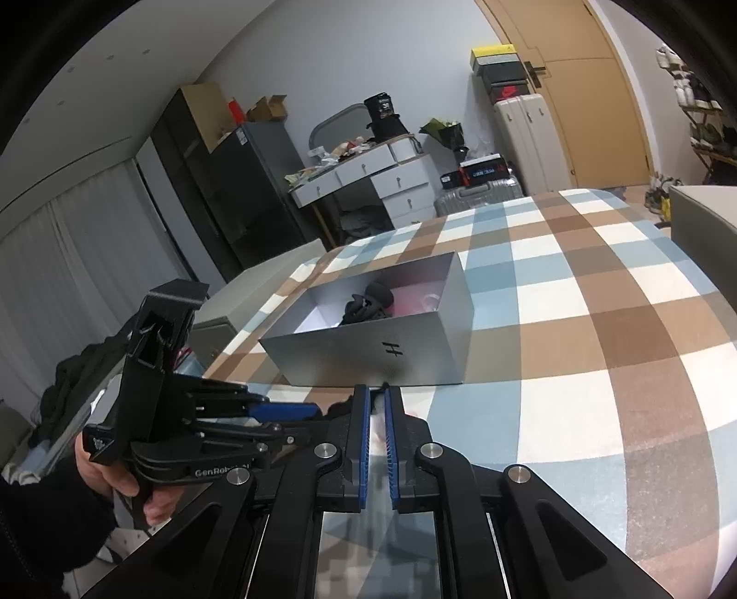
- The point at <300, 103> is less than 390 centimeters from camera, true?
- Yep.
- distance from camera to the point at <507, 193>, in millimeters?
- Roughly 1191 millimeters from the viewpoint.
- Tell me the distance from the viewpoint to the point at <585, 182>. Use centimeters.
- I'd estimate 147.4 centimeters.
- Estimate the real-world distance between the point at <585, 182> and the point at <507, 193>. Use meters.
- Just about 1.003 meters.
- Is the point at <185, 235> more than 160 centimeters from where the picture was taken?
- Yep.
